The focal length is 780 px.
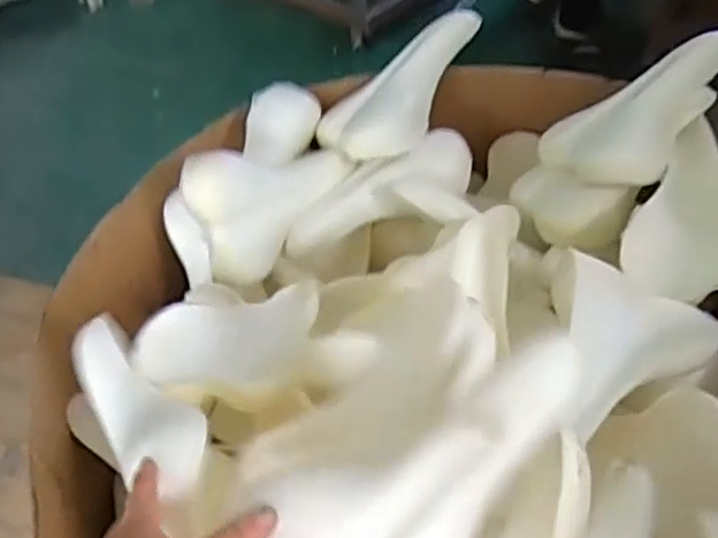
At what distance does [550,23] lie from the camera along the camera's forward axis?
2203 mm

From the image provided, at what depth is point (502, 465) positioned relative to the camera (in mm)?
455

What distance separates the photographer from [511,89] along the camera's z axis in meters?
1.057

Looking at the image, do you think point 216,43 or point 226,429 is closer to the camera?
point 226,429

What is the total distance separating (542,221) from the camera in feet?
2.959

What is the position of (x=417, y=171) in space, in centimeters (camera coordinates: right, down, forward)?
(7.2, -12.0, 96.8)

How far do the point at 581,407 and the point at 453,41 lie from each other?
0.537 metres

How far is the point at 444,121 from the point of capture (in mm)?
1080

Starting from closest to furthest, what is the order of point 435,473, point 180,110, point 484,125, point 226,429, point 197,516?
point 435,473
point 197,516
point 226,429
point 484,125
point 180,110

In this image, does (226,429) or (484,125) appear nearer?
(226,429)

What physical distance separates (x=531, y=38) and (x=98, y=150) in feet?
4.174

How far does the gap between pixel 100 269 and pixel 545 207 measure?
515 millimetres

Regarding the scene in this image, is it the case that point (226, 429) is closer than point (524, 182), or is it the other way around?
point (226, 429)

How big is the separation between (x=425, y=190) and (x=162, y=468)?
1.703ft

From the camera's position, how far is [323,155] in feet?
3.310

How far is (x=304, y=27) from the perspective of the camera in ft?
7.873

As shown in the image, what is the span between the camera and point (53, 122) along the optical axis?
2147 mm

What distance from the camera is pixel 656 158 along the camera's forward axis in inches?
34.54

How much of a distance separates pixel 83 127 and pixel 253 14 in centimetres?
65.5

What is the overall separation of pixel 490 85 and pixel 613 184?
0.258 m

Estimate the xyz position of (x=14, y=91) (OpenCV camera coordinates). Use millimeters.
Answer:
(-973, -502, 2234)

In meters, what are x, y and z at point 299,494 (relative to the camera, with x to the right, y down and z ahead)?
(-0.036, 0.137, 0.473)

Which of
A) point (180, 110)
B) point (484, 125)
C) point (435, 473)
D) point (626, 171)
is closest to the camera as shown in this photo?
point (435, 473)
